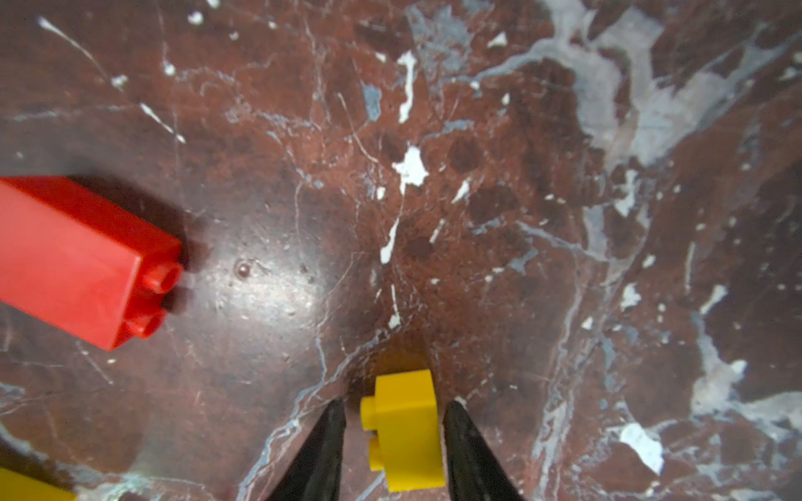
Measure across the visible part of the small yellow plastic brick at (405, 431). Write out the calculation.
Physical size ≈ 1.9 cm
Endpoints: (377, 435), (438, 427)
Size in the image = √((438 - 377)² + (435 - 427)²) = 62 px
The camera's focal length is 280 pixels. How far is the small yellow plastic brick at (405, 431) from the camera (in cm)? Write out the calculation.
Depth = focal length × physical size / size in the image = 280 × 1.9 / 62 = 8.6 cm
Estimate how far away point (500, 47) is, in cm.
7.6
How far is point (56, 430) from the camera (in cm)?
10.7
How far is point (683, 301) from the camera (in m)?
0.094
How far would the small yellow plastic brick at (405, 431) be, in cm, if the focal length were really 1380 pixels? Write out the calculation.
Depth = focal length × physical size / size in the image = 1380 × 1.9 / 62 = 42.3 cm
